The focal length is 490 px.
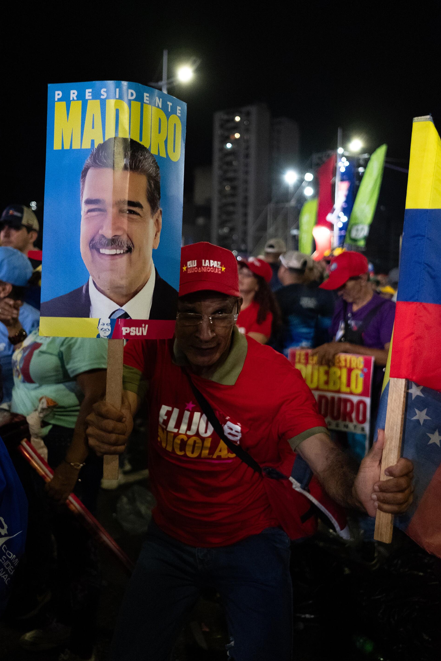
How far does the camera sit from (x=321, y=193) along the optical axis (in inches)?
674

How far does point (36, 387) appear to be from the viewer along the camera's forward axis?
3245 mm

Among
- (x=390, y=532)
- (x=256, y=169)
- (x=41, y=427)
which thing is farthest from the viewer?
(x=256, y=169)

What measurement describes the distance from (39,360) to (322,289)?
335 cm

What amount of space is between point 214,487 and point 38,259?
3.63 meters

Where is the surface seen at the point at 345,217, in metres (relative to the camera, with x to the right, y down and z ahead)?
(4.22, -3.81, 16.71)

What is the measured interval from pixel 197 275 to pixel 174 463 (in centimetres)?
91

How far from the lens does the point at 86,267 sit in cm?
185

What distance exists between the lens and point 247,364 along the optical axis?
2404 millimetres

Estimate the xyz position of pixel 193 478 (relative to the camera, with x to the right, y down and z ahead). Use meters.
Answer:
(-0.13, 0.70, 2.34)

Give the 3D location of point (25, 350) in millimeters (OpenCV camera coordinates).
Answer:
(-1285, 134, 3260)

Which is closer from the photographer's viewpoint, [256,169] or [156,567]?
[156,567]

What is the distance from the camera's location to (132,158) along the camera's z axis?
1804 mm

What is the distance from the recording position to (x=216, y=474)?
7.67 feet

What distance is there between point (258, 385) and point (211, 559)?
821mm

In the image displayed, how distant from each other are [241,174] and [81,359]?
70.0 metres

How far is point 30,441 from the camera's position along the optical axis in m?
3.38

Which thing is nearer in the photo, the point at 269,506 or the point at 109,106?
the point at 109,106

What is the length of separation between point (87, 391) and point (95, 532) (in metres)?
0.92

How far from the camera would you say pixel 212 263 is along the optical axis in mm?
2393

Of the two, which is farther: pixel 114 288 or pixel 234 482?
pixel 234 482

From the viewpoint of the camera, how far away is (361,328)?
494 cm

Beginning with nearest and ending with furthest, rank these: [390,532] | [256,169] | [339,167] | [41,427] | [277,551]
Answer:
[390,532] < [277,551] < [41,427] < [339,167] < [256,169]
